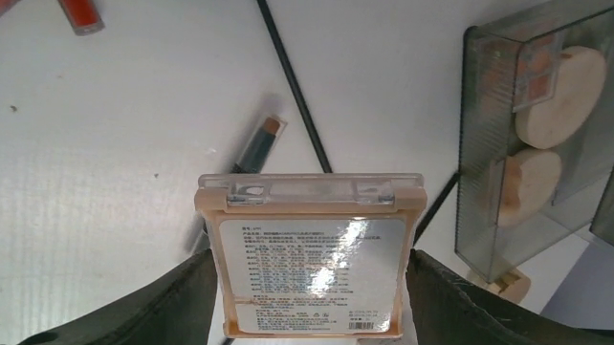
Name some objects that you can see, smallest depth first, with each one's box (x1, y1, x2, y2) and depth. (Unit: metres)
- clear plastic box: [195, 174, 427, 337], 0.134 m
- beige makeup sponge: [515, 46, 606, 149], 0.347 m
- beige makeup sponge: [497, 148, 561, 227], 0.400 m

